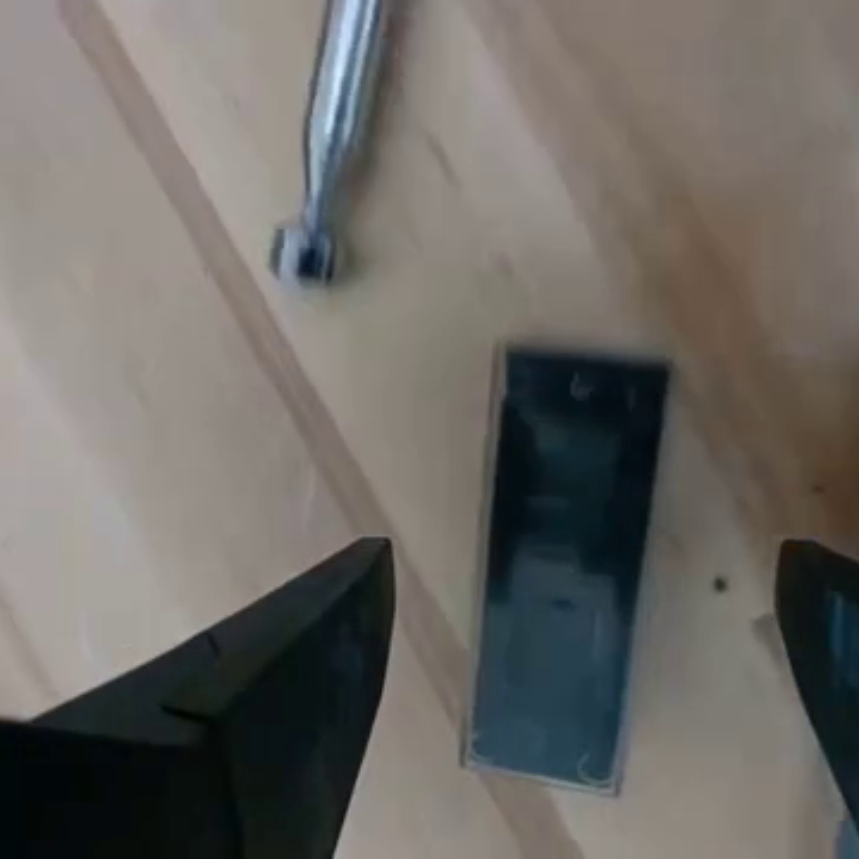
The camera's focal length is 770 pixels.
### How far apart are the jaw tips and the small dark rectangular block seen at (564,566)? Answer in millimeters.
~4 mm.

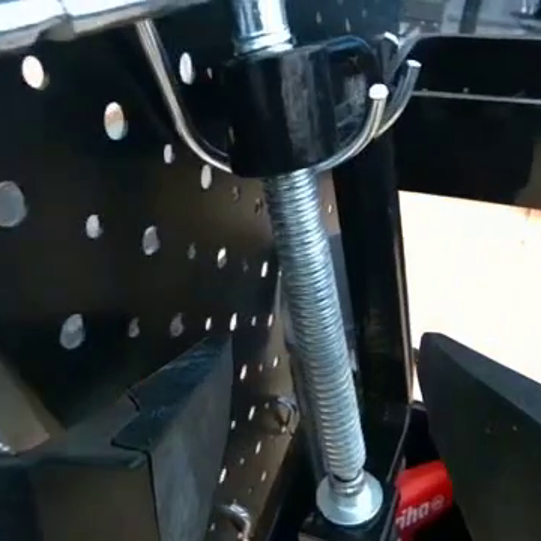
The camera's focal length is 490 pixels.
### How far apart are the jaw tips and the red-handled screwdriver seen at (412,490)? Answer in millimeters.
~123 mm.

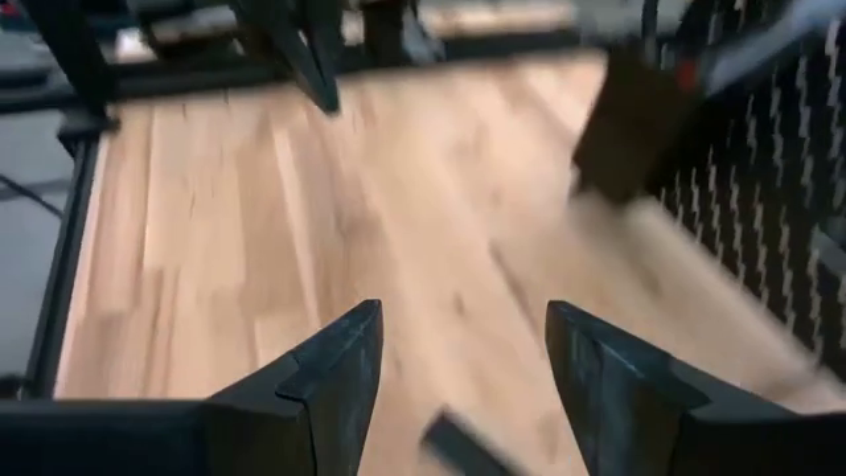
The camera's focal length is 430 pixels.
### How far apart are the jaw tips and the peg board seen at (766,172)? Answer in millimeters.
~353 mm.

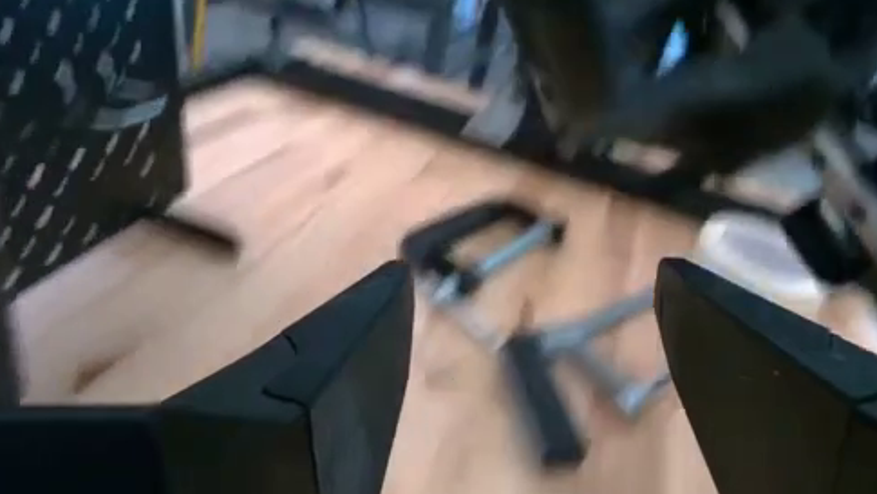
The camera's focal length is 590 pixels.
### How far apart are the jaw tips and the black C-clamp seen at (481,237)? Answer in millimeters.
~406 mm.

